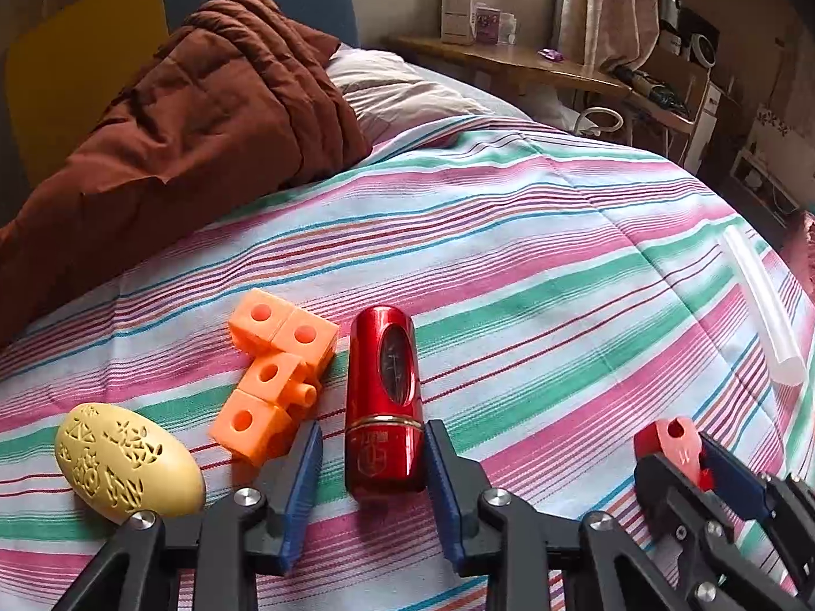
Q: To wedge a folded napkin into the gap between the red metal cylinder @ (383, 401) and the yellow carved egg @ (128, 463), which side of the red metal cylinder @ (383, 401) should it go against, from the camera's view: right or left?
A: left
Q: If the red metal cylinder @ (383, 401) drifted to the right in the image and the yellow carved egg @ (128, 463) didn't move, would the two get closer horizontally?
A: no
